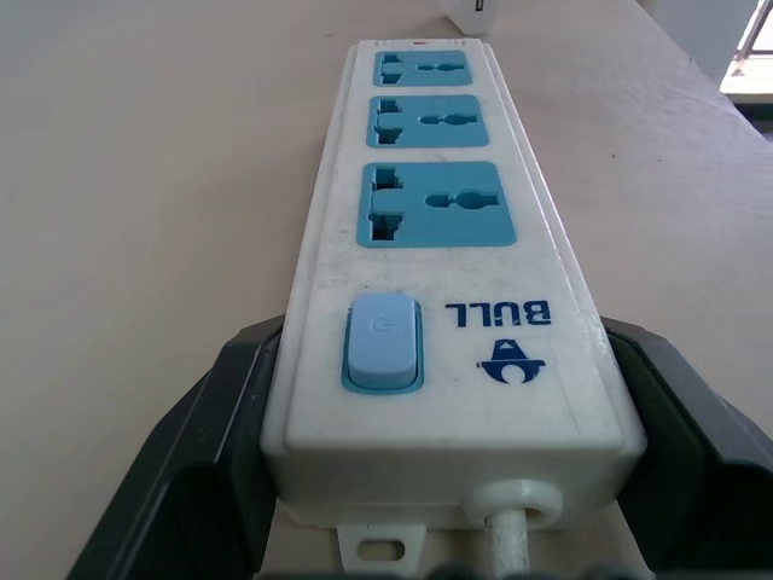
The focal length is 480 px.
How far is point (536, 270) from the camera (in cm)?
9.0
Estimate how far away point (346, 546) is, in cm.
8.5
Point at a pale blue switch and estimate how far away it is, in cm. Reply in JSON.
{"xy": [383, 344], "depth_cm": 7.5}
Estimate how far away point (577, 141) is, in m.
0.195
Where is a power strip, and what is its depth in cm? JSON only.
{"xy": [442, 278], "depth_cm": 8.9}
